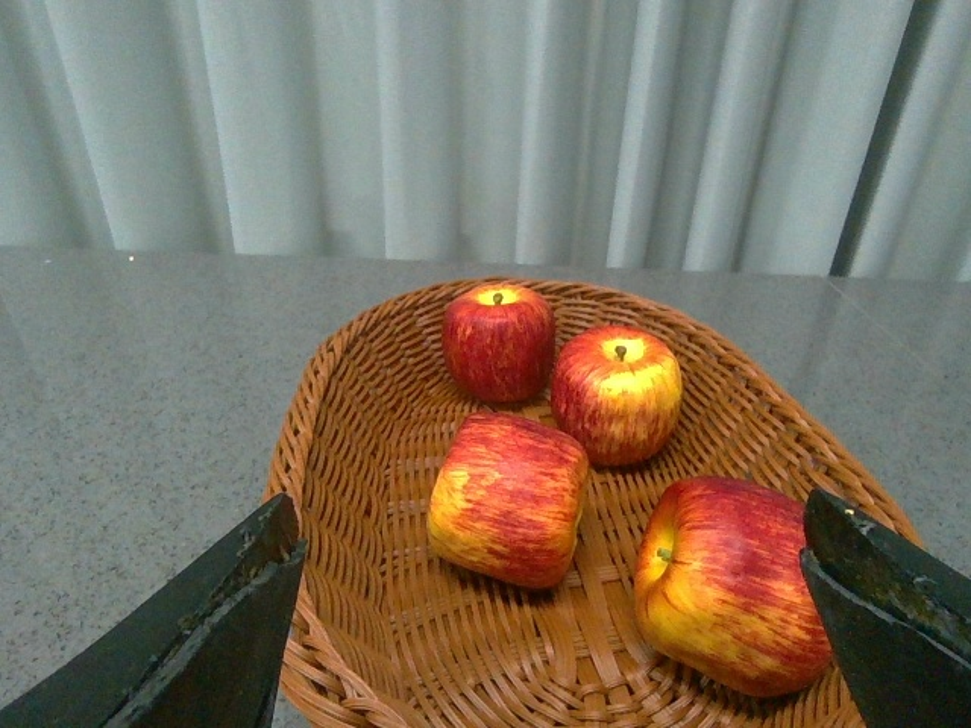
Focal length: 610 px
Operator: Align with the apples seen at (616, 393): left or right?
Robot: right
Operator: Give the along-axis distance from the fingertip plane to the apples seen at (616, 393). Use centimetres. Digits only.
Robot: 17.6
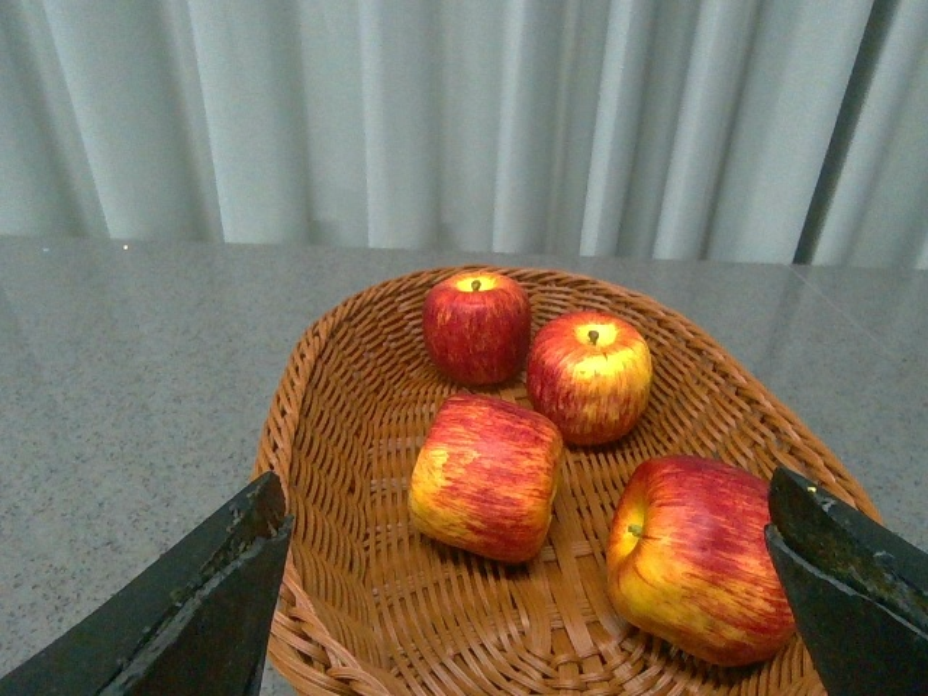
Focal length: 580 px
Operator: Align with the apple basket seen at (313, 406): left or right?
Robot: left
Operator: Give the along-axis distance from the fingertip plane to the apple basket seen at (313, 406). Use centimetres. Digits only.
Robot: 16.6
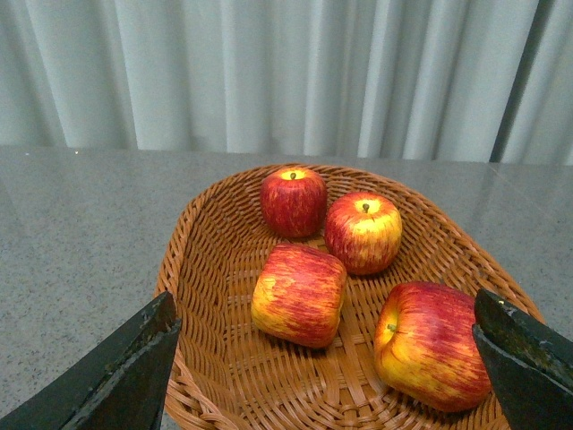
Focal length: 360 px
Operator: Give the along-axis distance from the fingertip plane to the apples seen at (299, 294). Use centimetres. Digits only.
Robot: 9.3
